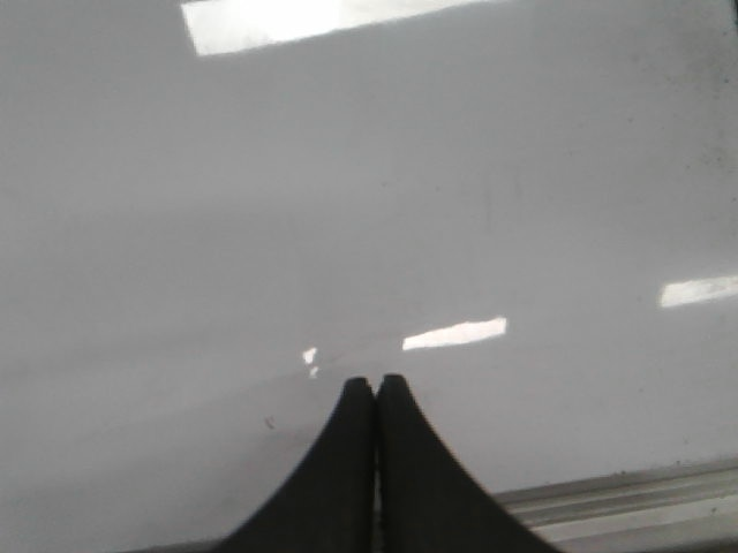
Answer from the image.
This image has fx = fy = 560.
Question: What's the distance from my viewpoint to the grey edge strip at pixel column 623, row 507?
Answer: 14.3 cm

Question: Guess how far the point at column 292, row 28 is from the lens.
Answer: 15.0 cm

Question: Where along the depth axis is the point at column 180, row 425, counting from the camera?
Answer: 15.0 cm

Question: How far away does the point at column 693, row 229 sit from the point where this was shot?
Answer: 15.4 cm

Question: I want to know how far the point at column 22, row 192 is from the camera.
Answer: 14.8 cm

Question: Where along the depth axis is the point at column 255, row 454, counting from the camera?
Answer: 14.9 cm

